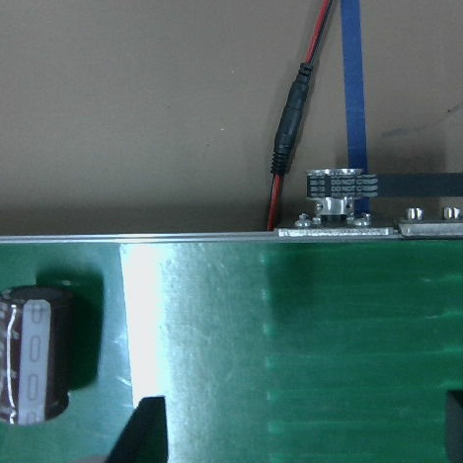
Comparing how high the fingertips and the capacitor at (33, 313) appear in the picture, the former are lower.
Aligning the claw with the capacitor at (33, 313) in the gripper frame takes 0.11m to the left and 0.02m up.
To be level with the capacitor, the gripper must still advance 0.04m.
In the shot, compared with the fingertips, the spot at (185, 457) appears lower.
